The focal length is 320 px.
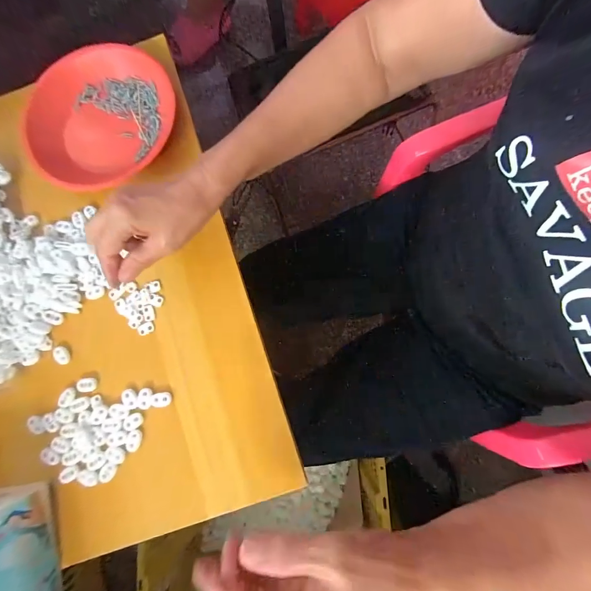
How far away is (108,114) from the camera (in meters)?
0.41

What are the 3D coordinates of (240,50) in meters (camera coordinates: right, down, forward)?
(-0.109, -0.479, 0.615)

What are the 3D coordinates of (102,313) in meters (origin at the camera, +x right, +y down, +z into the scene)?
(-0.229, 0.021, 0.374)

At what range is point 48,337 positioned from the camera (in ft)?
1.21

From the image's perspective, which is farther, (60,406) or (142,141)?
(142,141)

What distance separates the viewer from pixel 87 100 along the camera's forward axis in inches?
16.53

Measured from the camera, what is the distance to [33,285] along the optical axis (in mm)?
374

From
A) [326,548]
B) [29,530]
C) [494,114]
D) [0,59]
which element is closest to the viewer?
[326,548]

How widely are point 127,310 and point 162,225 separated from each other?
5.63 inches

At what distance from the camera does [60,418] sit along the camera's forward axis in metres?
0.35

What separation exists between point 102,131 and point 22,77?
1.196ft

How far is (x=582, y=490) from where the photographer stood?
26.4 centimetres

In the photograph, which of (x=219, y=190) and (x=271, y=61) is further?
(x=271, y=61)

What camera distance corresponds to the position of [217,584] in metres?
0.22

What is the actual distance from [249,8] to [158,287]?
0.52 meters

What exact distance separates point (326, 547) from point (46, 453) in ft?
1.07

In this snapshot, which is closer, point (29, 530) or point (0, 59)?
point (29, 530)

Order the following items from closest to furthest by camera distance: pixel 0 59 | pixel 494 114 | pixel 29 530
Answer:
pixel 29 530 < pixel 494 114 < pixel 0 59

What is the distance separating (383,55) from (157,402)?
415mm

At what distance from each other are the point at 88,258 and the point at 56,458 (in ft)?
0.74

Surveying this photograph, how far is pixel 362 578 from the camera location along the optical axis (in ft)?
0.67

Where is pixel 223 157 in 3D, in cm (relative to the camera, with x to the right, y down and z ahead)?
(-6.8, -12.9, 29.2)

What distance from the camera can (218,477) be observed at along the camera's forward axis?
326 millimetres
